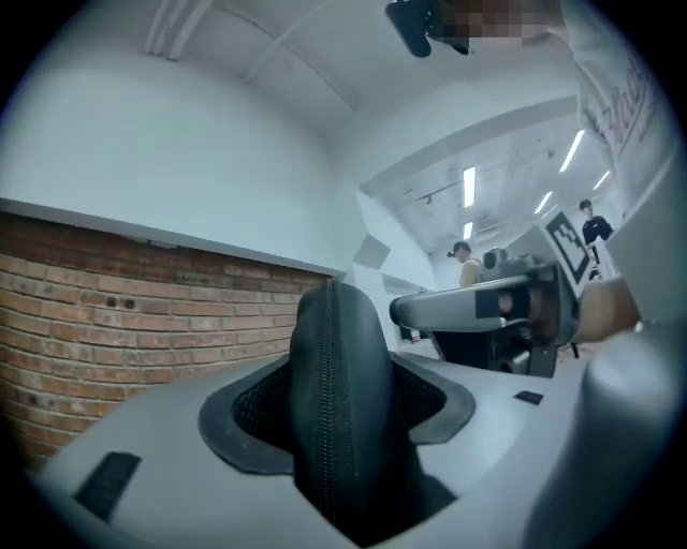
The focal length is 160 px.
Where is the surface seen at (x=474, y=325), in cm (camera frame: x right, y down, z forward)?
(9.3, 3.7, 9.2)

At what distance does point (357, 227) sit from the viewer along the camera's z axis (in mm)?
1211

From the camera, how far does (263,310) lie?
2.367ft

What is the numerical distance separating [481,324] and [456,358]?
0.06m

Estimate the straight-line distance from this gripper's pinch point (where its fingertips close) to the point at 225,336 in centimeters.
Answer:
68.2

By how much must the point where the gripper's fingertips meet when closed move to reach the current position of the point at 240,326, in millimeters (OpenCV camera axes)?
(-442, 177, 504)

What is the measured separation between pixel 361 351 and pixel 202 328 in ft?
2.30

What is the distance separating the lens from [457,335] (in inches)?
4.59

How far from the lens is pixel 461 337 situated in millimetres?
117

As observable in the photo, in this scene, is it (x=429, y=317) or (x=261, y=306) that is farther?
(x=261, y=306)

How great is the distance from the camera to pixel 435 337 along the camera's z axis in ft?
0.40

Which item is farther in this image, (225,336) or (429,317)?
(225,336)

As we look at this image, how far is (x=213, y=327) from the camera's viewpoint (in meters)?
0.52

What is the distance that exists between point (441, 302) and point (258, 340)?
2.507 ft

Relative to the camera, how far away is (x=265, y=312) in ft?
2.39

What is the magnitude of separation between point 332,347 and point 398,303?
2.93 inches

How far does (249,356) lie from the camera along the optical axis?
1.957 feet

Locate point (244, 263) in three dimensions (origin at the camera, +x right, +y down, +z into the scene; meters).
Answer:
(-0.471, -0.048, 0.712)

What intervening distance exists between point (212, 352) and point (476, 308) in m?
0.77

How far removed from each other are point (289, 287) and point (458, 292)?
0.87m

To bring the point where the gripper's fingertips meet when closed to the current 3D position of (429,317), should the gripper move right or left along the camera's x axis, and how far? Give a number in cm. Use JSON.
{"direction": "right", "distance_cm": 5.7}

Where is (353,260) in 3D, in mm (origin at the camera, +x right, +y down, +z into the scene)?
(87, -98, 1198)

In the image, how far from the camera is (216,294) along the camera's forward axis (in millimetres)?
572
